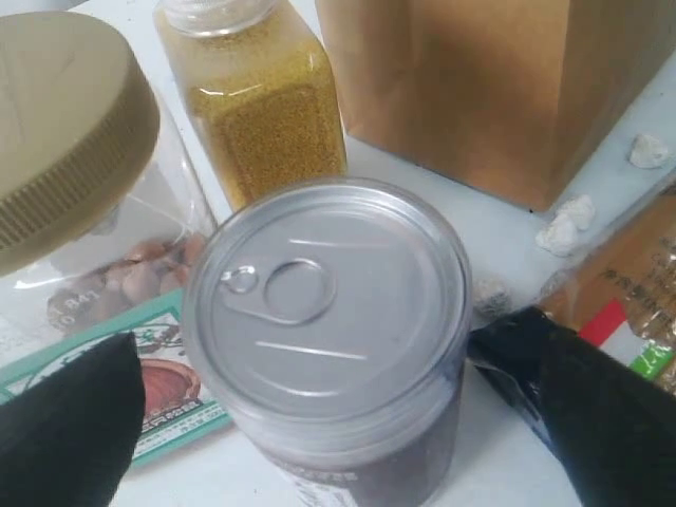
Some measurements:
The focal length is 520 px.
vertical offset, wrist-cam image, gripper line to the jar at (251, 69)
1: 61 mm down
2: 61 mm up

2

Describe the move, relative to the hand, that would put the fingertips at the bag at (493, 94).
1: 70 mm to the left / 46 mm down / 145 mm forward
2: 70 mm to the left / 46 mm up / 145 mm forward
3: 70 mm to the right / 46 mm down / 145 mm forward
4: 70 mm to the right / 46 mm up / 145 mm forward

4

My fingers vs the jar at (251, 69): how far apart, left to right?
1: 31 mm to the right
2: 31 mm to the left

2

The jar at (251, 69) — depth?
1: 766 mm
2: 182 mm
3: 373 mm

2

